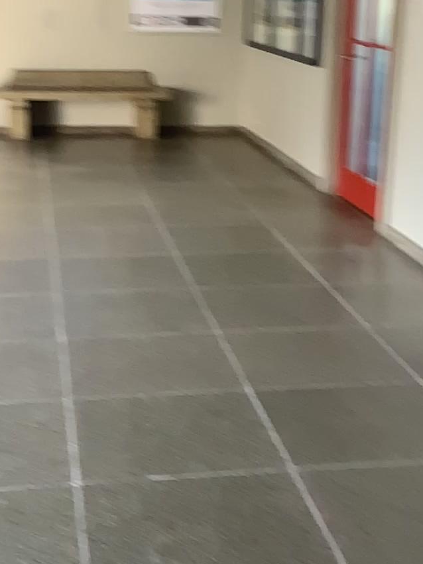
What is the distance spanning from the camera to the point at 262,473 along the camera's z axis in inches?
133

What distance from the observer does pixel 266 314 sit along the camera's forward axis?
4.93 meters

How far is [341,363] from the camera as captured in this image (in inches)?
171

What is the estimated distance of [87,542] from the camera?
2955 mm

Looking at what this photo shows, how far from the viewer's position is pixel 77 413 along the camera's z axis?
3788 mm
